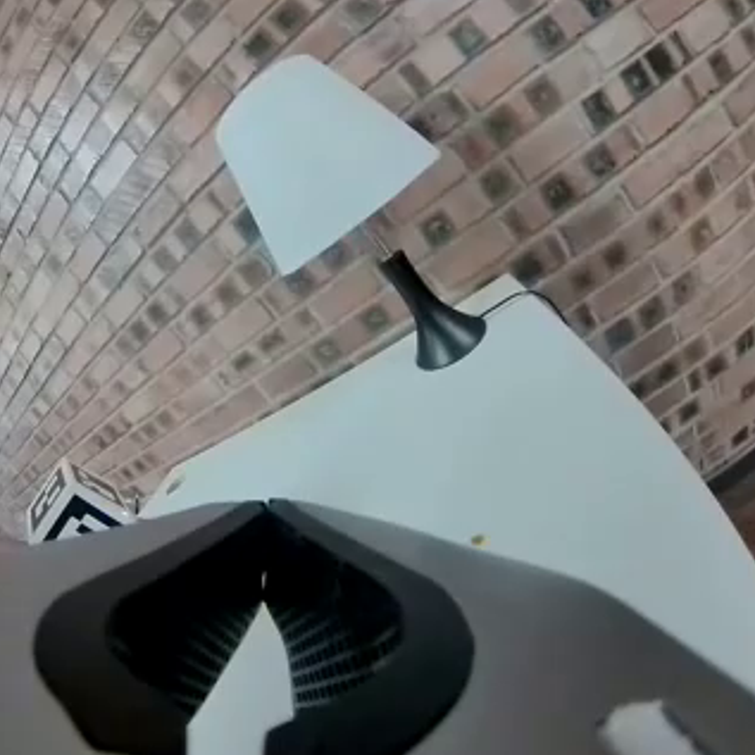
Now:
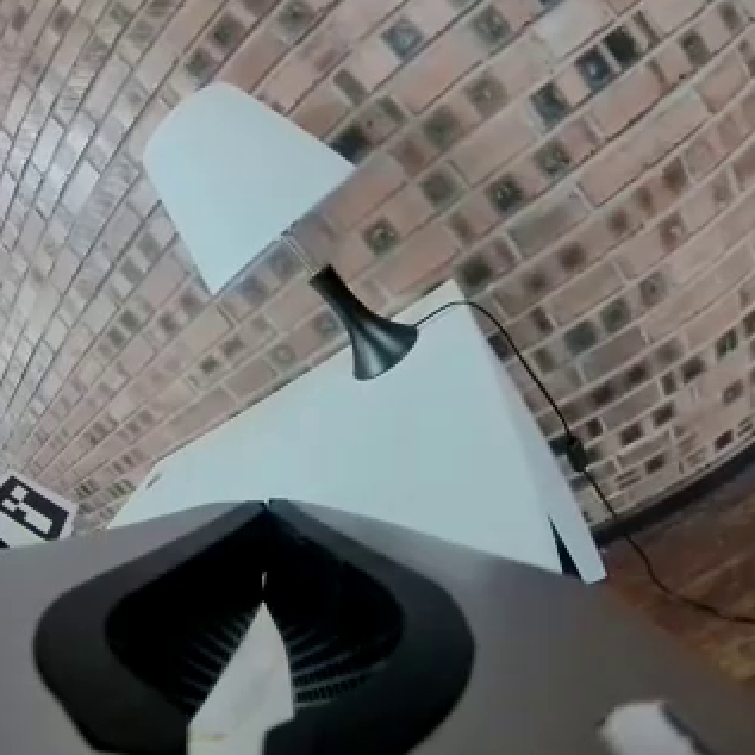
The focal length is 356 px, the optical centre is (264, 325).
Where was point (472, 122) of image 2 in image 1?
[530, 122]
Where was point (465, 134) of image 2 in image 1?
[523, 133]
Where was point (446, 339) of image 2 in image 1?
[524, 329]
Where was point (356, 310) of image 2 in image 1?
[424, 299]
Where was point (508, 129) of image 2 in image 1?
[562, 131]
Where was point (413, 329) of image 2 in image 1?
[480, 320]
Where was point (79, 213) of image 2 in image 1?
[110, 196]
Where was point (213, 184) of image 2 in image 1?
[305, 152]
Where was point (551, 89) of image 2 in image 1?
[600, 96]
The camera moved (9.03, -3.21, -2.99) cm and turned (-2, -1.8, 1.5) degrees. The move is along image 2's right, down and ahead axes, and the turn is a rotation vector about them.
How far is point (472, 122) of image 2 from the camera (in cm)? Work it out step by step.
In image 1: (530, 122)
Lens distortion: too large to triangulate
Depth by eye ~ 37.8 cm
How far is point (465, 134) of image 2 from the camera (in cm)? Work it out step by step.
In image 1: (523, 133)
Lens distortion: too large to triangulate
Depth by eye ~ 38.7 cm
